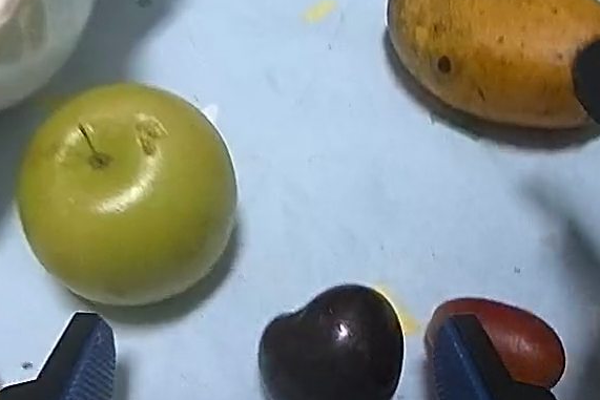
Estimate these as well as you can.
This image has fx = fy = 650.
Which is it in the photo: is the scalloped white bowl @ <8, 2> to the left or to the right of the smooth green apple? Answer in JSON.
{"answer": "left"}

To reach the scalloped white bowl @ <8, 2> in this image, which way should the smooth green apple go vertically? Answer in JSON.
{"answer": "up"}

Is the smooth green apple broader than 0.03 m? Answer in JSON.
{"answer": true}

